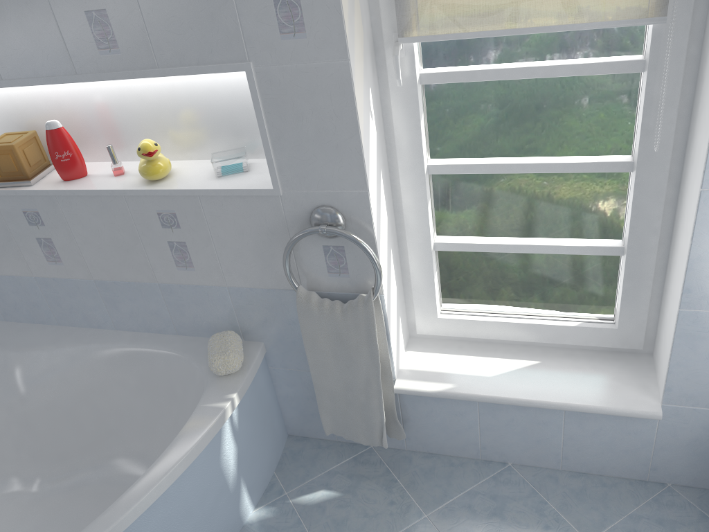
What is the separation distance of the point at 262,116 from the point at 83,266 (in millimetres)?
920

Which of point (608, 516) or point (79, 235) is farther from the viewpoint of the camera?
point (79, 235)

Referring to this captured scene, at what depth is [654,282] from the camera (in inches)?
68.4

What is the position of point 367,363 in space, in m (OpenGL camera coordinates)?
(0.04, -0.29, -1.82)

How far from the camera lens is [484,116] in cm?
160

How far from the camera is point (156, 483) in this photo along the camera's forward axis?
1588mm

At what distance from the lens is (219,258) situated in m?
1.85

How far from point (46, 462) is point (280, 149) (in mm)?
1467

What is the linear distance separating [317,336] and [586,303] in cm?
81

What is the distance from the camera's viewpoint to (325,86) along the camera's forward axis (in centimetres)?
145

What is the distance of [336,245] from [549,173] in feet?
1.98

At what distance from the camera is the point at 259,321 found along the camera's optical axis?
196cm

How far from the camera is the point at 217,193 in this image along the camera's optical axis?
1712 millimetres

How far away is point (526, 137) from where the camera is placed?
1597 mm

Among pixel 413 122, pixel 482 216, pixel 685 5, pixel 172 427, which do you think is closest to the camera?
pixel 685 5

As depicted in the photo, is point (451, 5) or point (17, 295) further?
point (17, 295)

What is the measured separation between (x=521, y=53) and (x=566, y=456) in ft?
4.02

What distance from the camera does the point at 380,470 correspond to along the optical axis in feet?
6.78

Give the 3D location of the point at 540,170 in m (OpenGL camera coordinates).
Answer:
(0.49, 0.25, -1.63)

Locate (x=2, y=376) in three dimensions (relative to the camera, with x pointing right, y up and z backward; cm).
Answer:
(-124, -39, -216)

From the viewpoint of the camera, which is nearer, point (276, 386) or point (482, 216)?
point (482, 216)

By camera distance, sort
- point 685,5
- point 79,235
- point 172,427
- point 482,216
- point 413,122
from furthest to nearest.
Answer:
1. point 172,427
2. point 79,235
3. point 482,216
4. point 413,122
5. point 685,5

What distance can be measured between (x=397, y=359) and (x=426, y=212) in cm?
49
